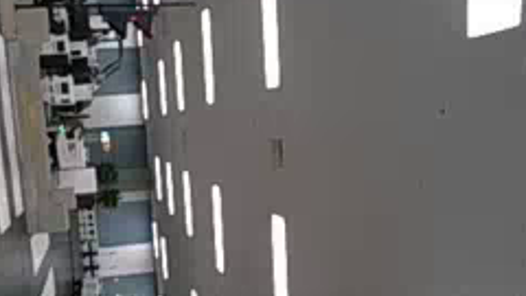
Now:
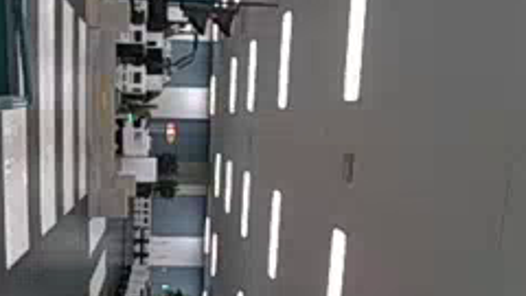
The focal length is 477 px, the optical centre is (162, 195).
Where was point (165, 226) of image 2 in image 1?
[112, 236]
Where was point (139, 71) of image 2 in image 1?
[65, 81]
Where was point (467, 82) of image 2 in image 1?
[374, 56]
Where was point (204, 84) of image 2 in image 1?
[135, 90]
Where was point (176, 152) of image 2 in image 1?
[114, 160]
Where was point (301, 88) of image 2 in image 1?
[225, 82]
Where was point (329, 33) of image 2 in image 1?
[246, 26]
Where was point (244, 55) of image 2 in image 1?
[169, 57]
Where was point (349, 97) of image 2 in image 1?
[271, 85]
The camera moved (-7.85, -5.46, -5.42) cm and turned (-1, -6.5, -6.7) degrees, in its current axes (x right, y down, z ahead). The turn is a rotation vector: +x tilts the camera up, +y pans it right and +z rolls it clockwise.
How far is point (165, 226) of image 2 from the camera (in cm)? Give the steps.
Match in image 1: (112, 236)
Lens distortion: small
Without the rotation = (112, 236) rotated by (1, 6.5, 6.7) degrees = (162, 224)
Disparity in x = 162 - 165 = -3 px, too small to triangulate
Depth: about 1231.4 cm
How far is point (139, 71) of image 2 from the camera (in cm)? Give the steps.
Match in image 1: (65, 81)
Lens distortion: small
Without the rotation = (65, 81) rotated by (1, 6.5, 6.7) degrees = (134, 67)
Disparity in x = 134 - 139 = -5 px, too small to triangulate
Depth: about 892.7 cm
